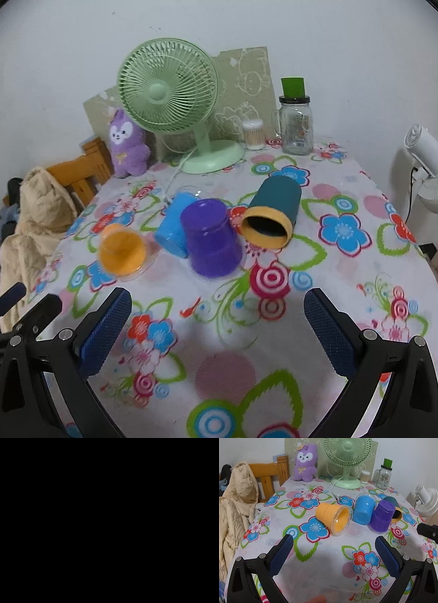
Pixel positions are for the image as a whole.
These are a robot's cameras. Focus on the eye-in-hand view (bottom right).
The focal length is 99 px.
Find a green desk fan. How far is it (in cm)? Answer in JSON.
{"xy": [347, 452], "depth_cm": 35.6}
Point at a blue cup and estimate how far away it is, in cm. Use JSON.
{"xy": [363, 509], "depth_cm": 26.5}
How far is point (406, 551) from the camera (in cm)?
20.0
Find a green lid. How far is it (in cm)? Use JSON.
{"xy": [388, 463], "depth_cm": 45.8}
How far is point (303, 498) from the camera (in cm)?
38.0
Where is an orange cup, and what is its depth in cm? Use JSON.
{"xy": [334, 518], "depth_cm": 21.5}
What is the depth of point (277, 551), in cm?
7.3
